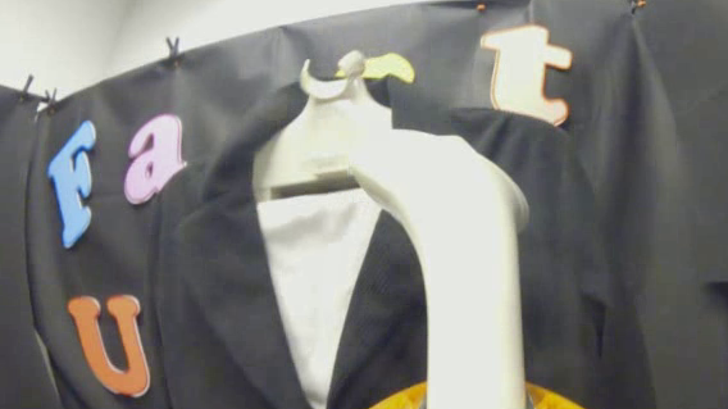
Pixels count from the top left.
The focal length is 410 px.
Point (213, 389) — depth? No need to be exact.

Roughly 28 cm

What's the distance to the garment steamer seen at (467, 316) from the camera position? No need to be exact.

Roughly 11 cm

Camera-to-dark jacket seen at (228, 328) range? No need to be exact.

Roughly 27 cm

